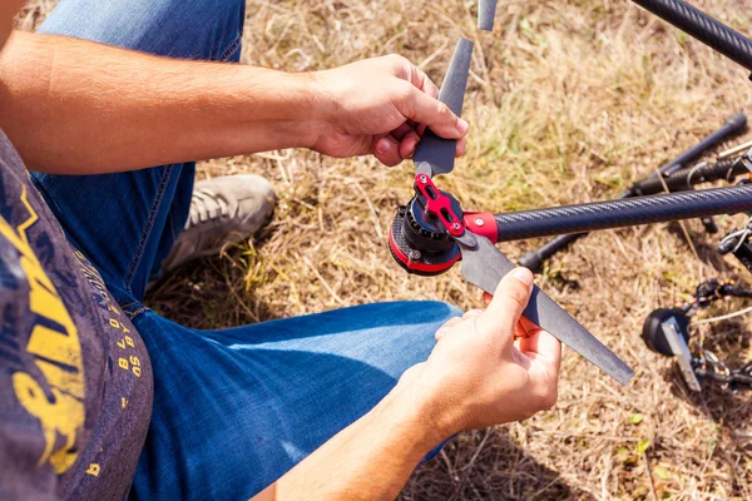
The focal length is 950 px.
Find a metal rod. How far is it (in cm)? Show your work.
Location: (634, 191)
Endpoints: (524, 266), (745, 118)
Span in pixels = √((745 - 524)² + (266 - 118)²) = 266 px
True span ≈ 37.2 cm
Depth = focal length × true span / span in pixels = 950 × 37.2 / 266 = 132.9 cm
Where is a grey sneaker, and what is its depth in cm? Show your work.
Location: (222, 216)
Endpoints: (162, 264), (267, 180)
Span in pixels = √((267 - 162)² + (264 - 180)²) = 134 px
True span ≈ 18.0 cm
Depth = focal length × true span / span in pixels = 950 × 18.0 / 134 = 127.6 cm
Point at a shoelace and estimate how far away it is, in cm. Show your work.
Location: (207, 208)
Endpoints: (189, 212), (227, 203)
Span in pixels = √((227 - 189)² + (212 - 203)²) = 39 px
True span ≈ 5.1 cm
Depth = focal length × true span / span in pixels = 950 × 5.1 / 39 = 124.2 cm
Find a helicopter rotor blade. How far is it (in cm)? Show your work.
Location: (538, 307)
Endpoints: (458, 241), (631, 378)
Span in pixels = √((631 - 458)² + (378 - 241)²) = 221 px
True span ≈ 20.6 cm
Depth = focal length × true span / span in pixels = 950 × 20.6 / 221 = 88.6 cm
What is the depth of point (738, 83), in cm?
142.5
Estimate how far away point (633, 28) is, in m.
1.455
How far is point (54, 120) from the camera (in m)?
0.895
